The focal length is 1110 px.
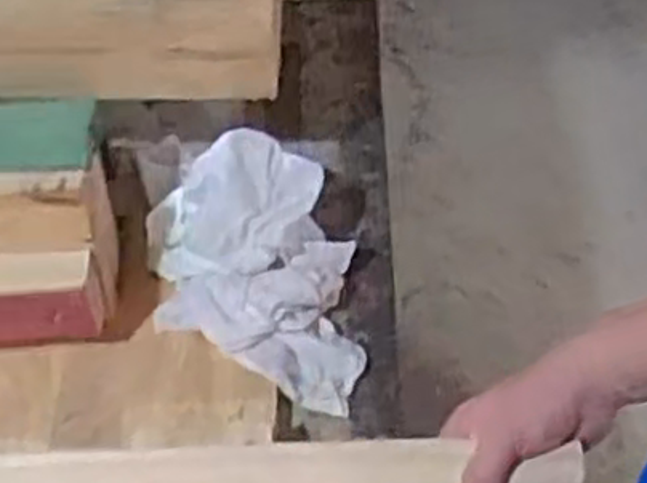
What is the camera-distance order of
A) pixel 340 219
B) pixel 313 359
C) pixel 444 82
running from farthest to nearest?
pixel 444 82
pixel 340 219
pixel 313 359

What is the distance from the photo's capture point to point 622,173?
1.97m

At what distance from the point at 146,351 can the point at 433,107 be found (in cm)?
143.9

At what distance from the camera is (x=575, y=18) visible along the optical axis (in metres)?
2.29

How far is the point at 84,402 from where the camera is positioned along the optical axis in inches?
29.00

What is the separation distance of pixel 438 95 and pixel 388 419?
1466 millimetres

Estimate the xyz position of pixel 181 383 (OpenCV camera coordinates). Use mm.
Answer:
(-94, 95, 744)

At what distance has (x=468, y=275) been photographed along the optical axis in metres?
1.80

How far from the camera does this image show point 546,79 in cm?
218.3

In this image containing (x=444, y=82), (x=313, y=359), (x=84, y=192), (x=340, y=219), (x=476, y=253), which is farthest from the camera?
(x=444, y=82)

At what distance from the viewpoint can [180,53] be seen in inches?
30.32

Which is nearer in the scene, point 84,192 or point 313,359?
point 84,192

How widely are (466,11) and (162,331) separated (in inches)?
64.29

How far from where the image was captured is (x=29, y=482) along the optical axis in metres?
0.63

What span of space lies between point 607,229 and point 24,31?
1320 mm

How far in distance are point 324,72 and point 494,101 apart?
1192mm

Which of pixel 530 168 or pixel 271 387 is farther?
pixel 530 168

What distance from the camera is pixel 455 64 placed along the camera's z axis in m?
2.21

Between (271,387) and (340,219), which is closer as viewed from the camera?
(271,387)

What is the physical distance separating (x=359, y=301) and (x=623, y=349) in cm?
25.2

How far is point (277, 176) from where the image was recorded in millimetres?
786

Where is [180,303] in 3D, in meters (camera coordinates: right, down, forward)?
(-0.099, 0.043, 0.771)

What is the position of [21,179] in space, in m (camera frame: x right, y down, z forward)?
(-0.183, -0.037, 0.689)
